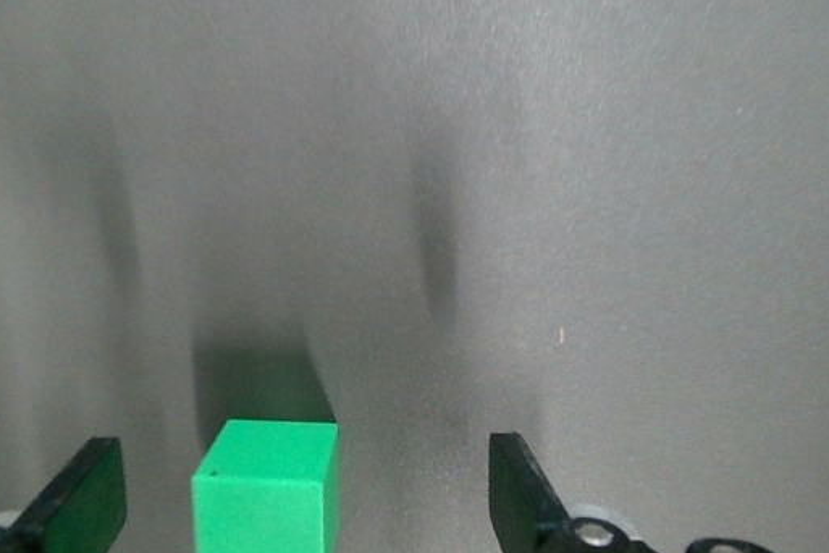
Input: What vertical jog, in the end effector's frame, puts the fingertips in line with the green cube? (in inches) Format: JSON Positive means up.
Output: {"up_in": -0.2}
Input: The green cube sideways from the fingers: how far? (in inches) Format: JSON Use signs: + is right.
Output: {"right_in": -0.4}
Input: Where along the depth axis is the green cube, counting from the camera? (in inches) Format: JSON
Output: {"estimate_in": 6.2}
